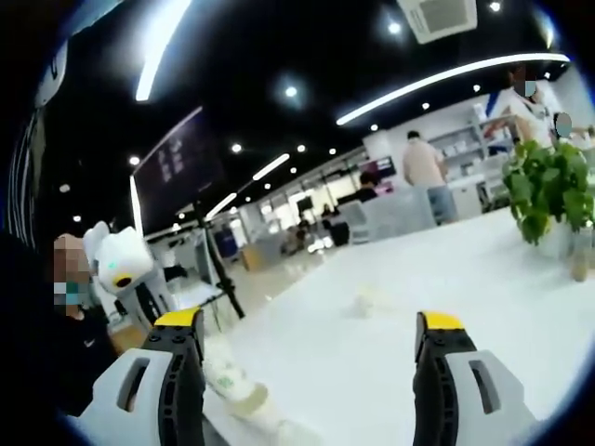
What's the camera's distance to the tripod at (x=218, y=269)? Report lengths in cm. Answer: Approximately 83.1 centimeters.
What's the camera's distance to the small pale cup at (x=367, y=302)? Report lengths in cm. Answer: Approximately 45.1 centimeters.
What's the camera's distance to the spot at (x=415, y=171)? Report lengths in cm. Answer: Approximately 216.1 centimeters.
What's the camera's distance to the table at (x=465, y=269)? Report lengths in cm. Answer: Approximately 43.8 centimeters.
What's the camera's distance to the spot at (x=429, y=287)? Report lengths in cm. Answer: Approximately 46.5 centimeters.
What's the camera's distance to the spot at (x=352, y=344)? Report lengths in cm. Answer: Approximately 38.2 centimeters.
Depth estimate for the spot at (x=165, y=331), please. Report lengths in cm. Answer: Approximately 6.3 centimeters.
